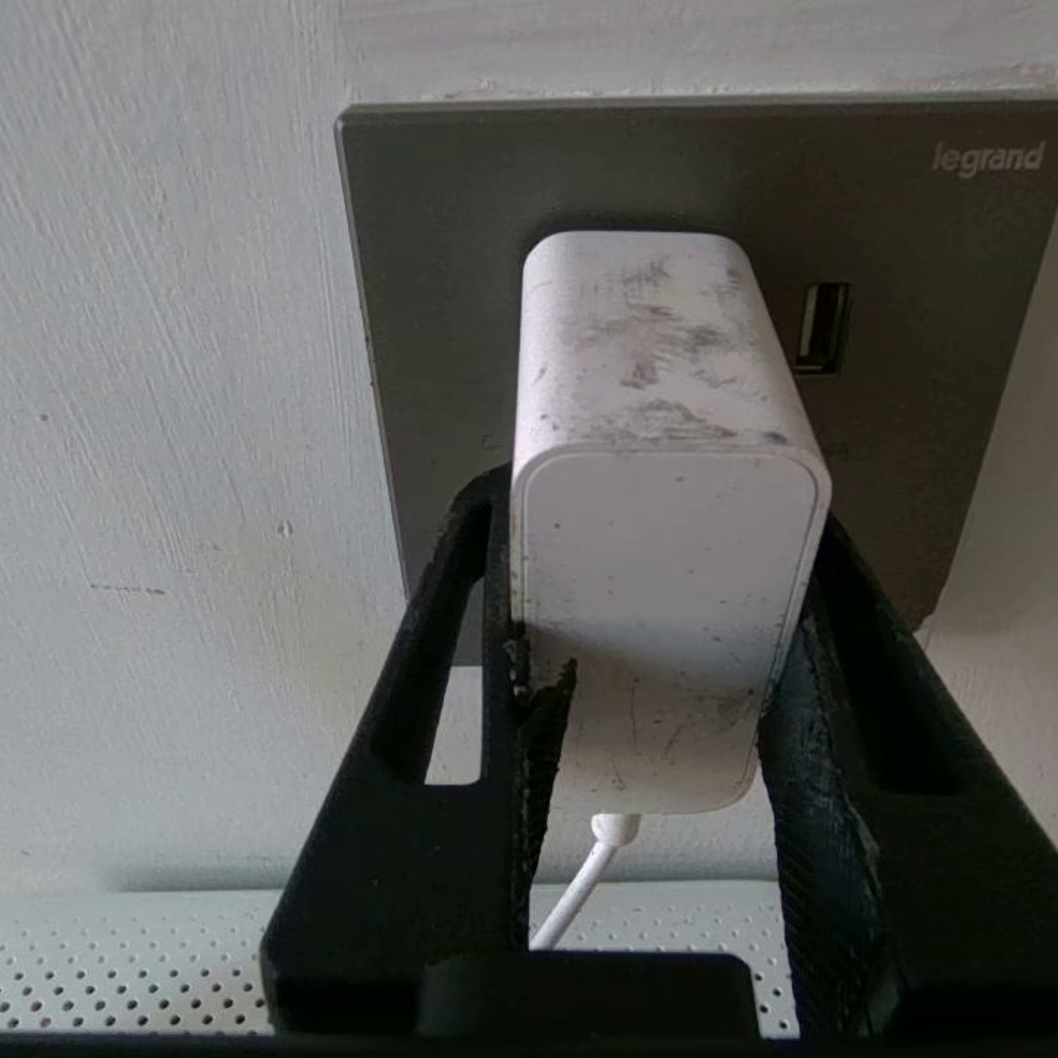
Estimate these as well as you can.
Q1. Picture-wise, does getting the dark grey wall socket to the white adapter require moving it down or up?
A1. down

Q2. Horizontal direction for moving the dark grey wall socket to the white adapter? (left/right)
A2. left

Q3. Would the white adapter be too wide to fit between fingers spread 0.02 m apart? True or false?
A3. true

